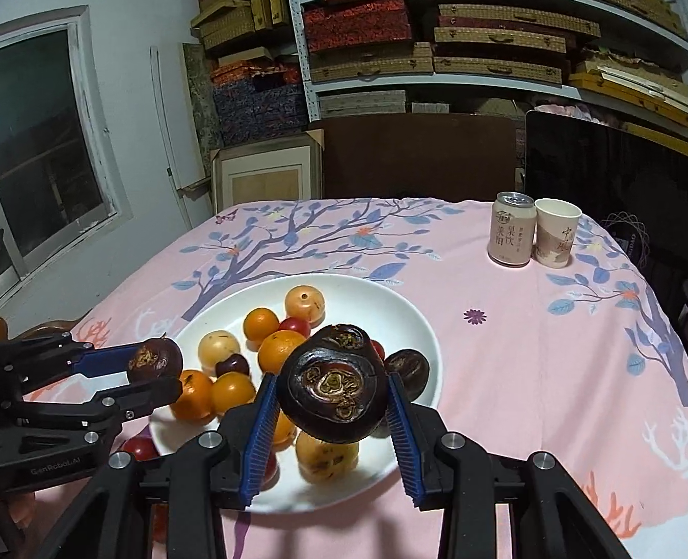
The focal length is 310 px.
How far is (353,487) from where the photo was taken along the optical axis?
158mm

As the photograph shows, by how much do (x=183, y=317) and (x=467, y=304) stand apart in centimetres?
36.1

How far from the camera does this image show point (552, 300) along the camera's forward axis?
32.0 centimetres

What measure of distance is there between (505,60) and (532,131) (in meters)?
0.32

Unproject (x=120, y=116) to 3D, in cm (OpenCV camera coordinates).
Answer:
(-100.8, -77.6, 102.1)

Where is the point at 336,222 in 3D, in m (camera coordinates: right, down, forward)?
(-0.014, -0.104, 0.569)

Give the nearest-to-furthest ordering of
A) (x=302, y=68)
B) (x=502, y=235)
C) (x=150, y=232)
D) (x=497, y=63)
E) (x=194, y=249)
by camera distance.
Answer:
1. (x=502, y=235)
2. (x=194, y=249)
3. (x=497, y=63)
4. (x=302, y=68)
5. (x=150, y=232)

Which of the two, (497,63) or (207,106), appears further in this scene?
(207,106)

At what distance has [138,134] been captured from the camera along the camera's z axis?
114.0 cm

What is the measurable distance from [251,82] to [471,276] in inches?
62.65

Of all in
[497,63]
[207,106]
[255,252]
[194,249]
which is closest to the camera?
[255,252]

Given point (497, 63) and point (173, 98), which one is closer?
point (497, 63)

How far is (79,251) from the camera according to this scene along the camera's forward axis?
0.98 meters

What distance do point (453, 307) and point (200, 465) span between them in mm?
323

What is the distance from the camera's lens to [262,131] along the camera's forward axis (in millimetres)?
1495

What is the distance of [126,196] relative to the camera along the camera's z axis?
1.17 meters

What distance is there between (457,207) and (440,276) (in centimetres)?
24.0

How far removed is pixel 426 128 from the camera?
116.1 centimetres

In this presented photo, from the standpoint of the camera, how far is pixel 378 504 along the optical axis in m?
0.17

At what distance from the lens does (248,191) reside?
1486mm

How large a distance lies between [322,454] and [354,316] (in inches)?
6.69

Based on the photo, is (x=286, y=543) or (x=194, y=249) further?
(x=194, y=249)

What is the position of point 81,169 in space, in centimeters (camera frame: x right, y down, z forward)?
(-117.3, -52.8, 98.5)
